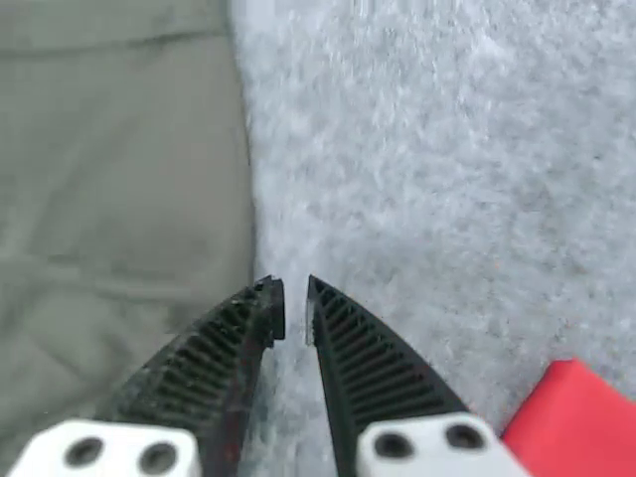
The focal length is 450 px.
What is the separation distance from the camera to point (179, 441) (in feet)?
0.241

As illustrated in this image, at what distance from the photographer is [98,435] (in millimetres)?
74

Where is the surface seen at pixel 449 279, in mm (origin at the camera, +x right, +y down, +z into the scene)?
(50, 17, 164)

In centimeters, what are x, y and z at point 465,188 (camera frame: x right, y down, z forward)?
(5.6, -1.6, 16.4)

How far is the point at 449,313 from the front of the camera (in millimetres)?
165

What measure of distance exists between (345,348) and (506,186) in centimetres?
9.9

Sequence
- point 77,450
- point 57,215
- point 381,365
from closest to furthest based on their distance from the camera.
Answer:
point 77,450, point 381,365, point 57,215

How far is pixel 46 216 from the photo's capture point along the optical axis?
0.146m

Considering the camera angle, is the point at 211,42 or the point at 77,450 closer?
the point at 77,450

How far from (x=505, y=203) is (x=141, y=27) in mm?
139

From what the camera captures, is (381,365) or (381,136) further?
(381,136)

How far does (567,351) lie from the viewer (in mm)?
172

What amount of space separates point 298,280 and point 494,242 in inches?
2.89

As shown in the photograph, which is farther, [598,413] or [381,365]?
[598,413]

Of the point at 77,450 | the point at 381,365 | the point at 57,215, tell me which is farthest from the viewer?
the point at 57,215

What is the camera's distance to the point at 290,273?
15.7 centimetres

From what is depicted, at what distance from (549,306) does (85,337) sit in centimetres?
16.4

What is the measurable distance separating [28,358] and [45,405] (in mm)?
17

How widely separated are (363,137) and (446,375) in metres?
0.091

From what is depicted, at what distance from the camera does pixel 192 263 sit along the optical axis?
15.2 cm

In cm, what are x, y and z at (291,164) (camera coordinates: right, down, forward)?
(-0.7, -2.4, 15.5)

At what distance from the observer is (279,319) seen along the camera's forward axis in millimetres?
125

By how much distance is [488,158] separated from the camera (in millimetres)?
165
